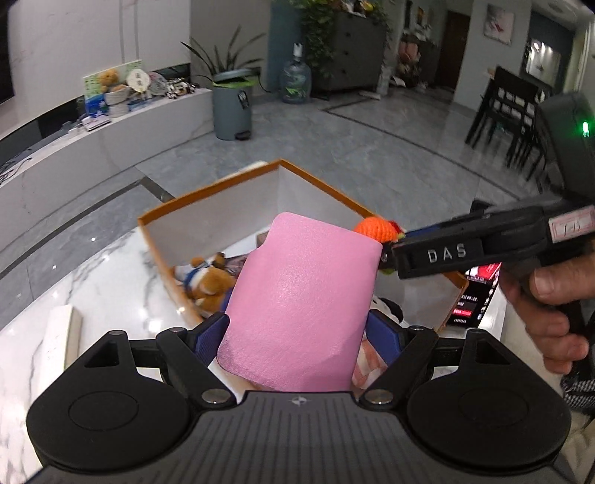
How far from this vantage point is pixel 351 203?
11.86 inches

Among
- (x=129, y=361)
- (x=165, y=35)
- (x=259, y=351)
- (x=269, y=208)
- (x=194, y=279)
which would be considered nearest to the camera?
(x=129, y=361)

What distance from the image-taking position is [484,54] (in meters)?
2.430

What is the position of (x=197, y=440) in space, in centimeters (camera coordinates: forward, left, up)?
(4.5, 2.1, -3.9)

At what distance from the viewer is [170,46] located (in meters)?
1.263

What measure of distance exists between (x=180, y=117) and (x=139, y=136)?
0.915 ft

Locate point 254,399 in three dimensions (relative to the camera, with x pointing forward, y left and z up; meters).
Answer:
(0.059, 0.011, -0.036)

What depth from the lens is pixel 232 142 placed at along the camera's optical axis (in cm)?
155.8

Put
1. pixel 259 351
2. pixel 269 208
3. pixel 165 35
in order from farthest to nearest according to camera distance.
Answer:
pixel 165 35
pixel 269 208
pixel 259 351

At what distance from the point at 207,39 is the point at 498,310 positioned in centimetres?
207.3

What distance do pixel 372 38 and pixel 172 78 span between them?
2.154 meters

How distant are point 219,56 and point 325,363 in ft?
6.562

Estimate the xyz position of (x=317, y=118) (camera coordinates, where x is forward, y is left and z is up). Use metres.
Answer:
(1.959, -0.139, 1.000)

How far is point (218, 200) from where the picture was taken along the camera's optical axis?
0.315 m

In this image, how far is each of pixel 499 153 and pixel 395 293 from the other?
2.777 metres

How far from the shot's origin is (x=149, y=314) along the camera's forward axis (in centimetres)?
29.0

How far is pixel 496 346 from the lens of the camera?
2.82 inches

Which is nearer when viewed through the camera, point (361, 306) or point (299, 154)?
point (361, 306)

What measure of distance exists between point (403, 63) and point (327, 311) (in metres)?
4.923

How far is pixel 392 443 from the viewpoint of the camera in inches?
1.75

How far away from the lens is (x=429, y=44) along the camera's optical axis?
3.543m

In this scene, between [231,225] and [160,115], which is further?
[160,115]

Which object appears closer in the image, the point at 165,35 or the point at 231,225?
the point at 231,225
